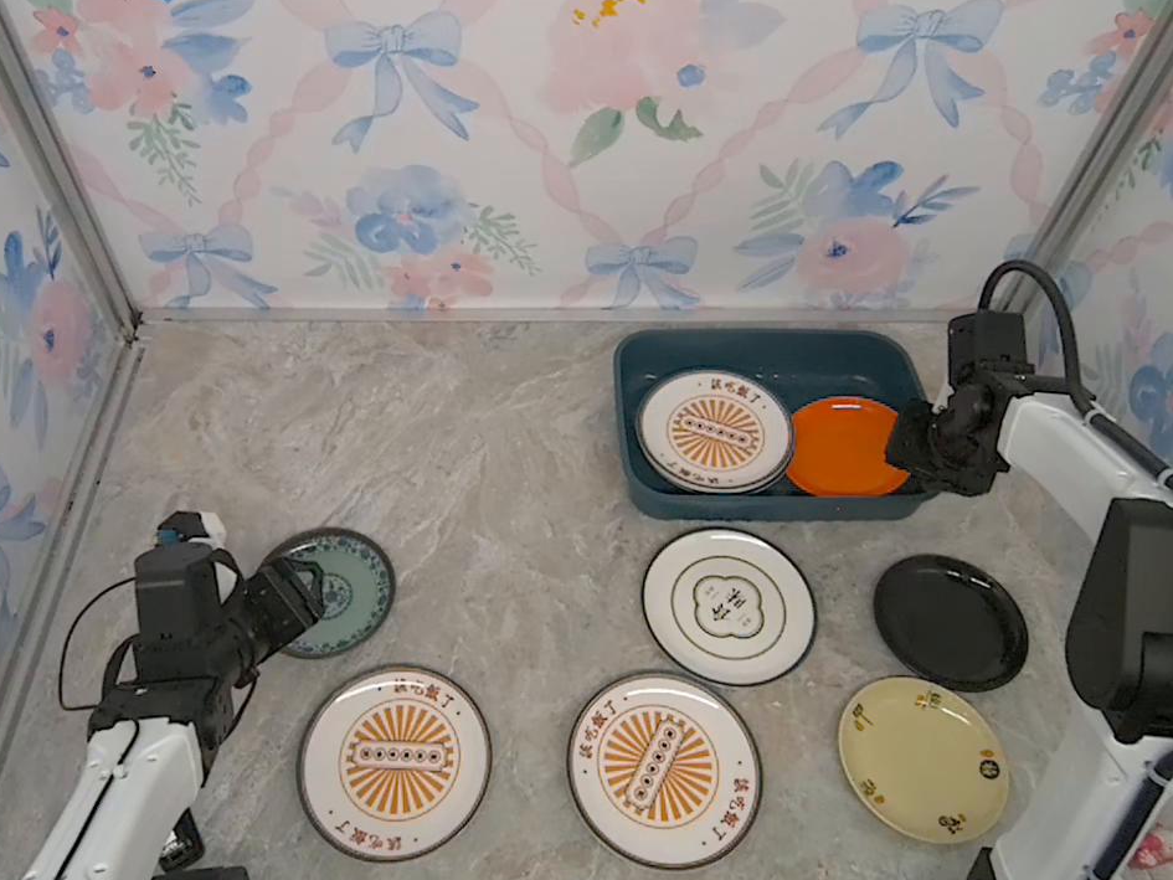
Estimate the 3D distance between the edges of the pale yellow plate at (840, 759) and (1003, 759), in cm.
15.1
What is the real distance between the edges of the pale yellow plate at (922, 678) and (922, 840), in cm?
15.0
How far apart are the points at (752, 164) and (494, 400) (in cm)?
41.7
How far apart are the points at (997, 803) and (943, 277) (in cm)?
67.7
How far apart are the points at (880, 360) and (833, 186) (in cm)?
21.9
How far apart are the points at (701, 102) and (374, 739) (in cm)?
75.3
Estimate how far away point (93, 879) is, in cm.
46.9
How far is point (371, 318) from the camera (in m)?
1.234
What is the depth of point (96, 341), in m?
1.216
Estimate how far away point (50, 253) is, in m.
1.099
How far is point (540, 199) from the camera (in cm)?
113.0
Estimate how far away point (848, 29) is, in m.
0.970
